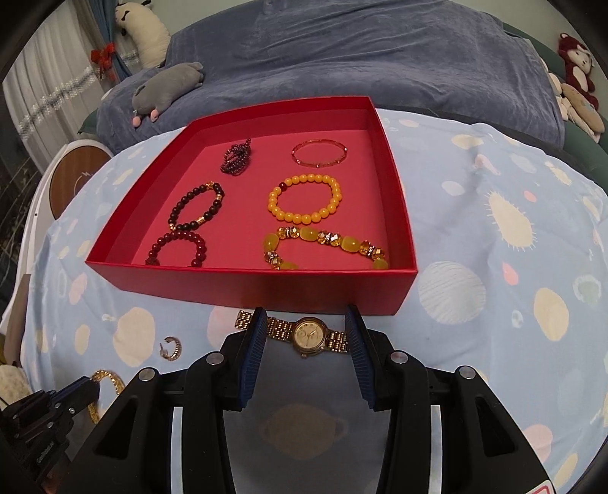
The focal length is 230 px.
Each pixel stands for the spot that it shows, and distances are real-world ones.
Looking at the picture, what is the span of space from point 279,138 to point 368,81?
1.948ft

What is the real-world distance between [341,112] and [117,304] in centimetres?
32.0

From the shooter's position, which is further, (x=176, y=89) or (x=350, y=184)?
(x=176, y=89)

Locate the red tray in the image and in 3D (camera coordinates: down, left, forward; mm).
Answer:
(266, 291), at (18, 20, 119)

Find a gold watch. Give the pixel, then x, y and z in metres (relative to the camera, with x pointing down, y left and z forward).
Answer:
(309,335), at (0.045, -0.002, 0.128)

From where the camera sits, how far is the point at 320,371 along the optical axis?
0.387ft

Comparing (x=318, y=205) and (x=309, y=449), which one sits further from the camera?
(x=318, y=205)

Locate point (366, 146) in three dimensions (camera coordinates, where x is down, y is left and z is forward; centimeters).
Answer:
(-12.2, -6.8, 23.8)

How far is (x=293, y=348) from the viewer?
12.8 centimetres

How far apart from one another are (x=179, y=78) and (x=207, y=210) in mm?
1154

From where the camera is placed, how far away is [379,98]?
0.62 m

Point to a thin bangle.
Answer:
(319, 153)

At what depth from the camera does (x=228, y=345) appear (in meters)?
0.09

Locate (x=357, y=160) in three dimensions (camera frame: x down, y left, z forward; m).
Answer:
(-0.097, -0.053, 0.224)

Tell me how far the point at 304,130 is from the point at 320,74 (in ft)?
2.04

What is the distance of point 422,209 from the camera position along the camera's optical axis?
175 millimetres

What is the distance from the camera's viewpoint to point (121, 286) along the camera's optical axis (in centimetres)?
16.4

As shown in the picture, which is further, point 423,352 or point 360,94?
point 360,94

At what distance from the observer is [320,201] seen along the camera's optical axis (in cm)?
19.4

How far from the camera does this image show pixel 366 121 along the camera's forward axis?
0.819ft
